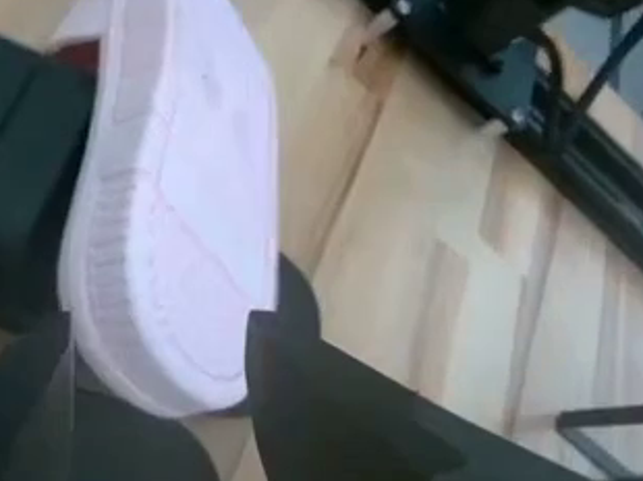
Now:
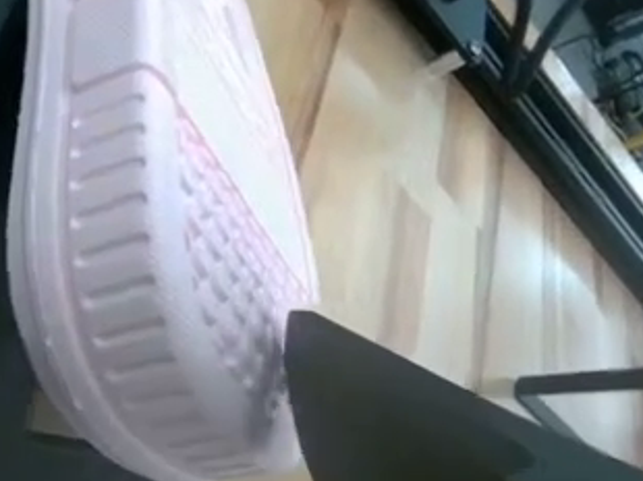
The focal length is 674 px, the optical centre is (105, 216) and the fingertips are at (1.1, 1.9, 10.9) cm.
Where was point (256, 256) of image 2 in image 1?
[218, 289]
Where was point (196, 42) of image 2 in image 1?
[192, 149]
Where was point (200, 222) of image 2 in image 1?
[167, 273]
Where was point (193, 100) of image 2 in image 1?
[174, 192]
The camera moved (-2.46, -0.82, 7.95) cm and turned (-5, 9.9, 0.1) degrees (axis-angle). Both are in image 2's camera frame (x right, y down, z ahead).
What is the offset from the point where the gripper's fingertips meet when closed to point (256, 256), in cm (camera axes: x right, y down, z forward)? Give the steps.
Same point in image 1: (218, 289)
Lens distortion: small
With the camera's turn undone = (218, 289) rotated by (5, -9.9, -0.1) degrees = (100, 229)
Shift in x = 100 - 256 = -156 px
Pixels from centre = 100 - 105 = -5 px
Depth = (focal length * move right - pixels from centre * move ahead) / shift = (674 * (-2.46) - (-5) * 7.95) / (-156) = (-1658.04 - (-39.75)) / (-156) = -1618.29 / (-156) = 10.4 cm
Right of the camera = (x - centre x) * depth / focal length = (256 - 105) * 10.4 / 674 = 2.3 cm
Down from the camera = (y - centre y) * depth / focal length = (256 - 216) * 10.4 / 674 = 0.6 cm
Offset = (right, down, depth) - fingertips = (2.3, 0.6, 10.4) - (1.1, 1.9, 10.9) = (1.2, -1.3, -0.5) cm
Between the fingers? maybe
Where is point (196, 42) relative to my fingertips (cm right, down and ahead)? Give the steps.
Same point in image 1: (192, 149)
Lens distortion: small
With the camera's turn undone = (192, 149) rotated by (5, -9.9, -0.1) degrees = (75, 89)
Shift in x = 75 - 196 = -121 px
Pixels from centre = 75 - 105 = -30 px
Depth = (focal length * move right - pixels from centre * move ahead) / shift = (674 * (-2.46) - (-30) * 7.95) / (-121) = (-1658.04 - (-238.5)) / (-121) = -1419.54 / (-121) = 11.7 cm
Right of the camera = (x - centre x) * depth / focal length = (196 - 105) * 11.7 / 674 = 1.6 cm
Down from the camera = (y - centre y) * depth / focal length = (42 - 216) * 11.7 / 674 = -3.0 cm
Offset = (right, down, depth) - fingertips = (1.6, -3.0, 11.7) - (1.1, 1.9, 10.9) = (0.5, -4.9, 0.8) cm
Between the fingers? no
